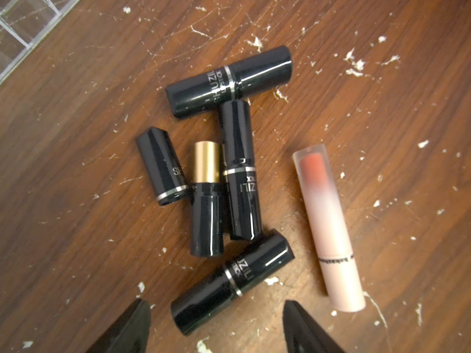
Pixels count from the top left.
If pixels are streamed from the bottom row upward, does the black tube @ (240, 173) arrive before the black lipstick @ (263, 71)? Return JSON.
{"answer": "yes"}
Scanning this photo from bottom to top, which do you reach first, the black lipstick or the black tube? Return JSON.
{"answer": "the black tube"}
